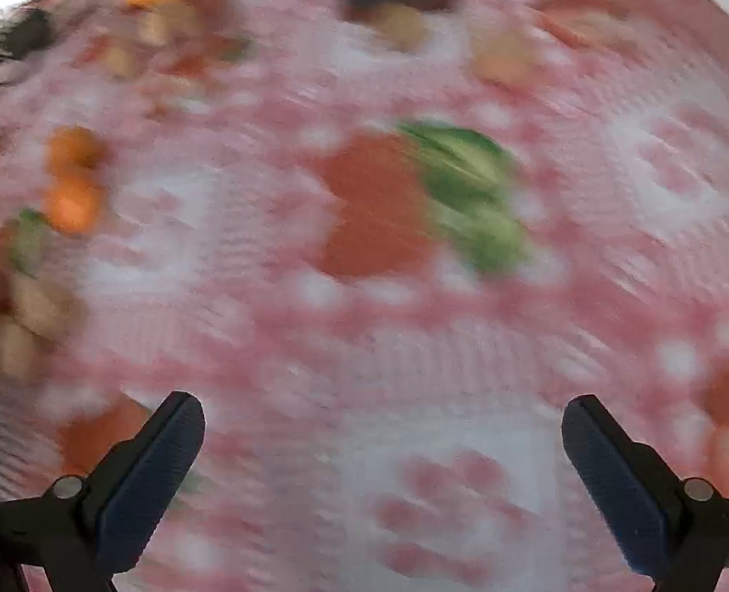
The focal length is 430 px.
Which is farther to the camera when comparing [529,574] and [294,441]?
[294,441]

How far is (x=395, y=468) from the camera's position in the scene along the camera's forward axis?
12.8 cm

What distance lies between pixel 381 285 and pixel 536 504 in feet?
0.303

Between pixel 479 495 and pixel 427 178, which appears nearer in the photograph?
pixel 479 495

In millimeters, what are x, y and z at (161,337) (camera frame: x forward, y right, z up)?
(161, -83, -18)

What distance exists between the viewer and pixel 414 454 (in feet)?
0.423

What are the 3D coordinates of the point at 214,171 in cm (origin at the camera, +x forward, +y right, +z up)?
(19.4, -7.3, 5.9)

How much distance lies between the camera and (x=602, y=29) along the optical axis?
0.594 ft

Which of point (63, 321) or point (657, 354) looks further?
point (63, 321)

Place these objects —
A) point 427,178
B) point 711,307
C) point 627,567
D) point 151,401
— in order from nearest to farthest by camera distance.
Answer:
point 627,567 < point 711,307 < point 151,401 < point 427,178

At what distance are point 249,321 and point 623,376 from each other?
0.135m

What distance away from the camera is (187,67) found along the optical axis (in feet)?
0.800

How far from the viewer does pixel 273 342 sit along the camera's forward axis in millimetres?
153

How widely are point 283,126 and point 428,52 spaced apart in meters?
0.090

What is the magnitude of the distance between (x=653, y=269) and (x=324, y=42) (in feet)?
0.712

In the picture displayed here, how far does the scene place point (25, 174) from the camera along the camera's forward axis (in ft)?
0.781

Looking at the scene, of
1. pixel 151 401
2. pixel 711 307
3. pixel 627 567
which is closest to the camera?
pixel 627 567

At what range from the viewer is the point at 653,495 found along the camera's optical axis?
0.061m

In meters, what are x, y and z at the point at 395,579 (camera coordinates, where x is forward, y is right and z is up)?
(0.113, 0.009, -0.088)

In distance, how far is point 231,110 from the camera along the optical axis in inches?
8.37

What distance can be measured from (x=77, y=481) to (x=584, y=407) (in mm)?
116

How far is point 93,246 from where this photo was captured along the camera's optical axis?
0.190 meters

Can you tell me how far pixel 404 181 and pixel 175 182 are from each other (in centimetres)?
11.5
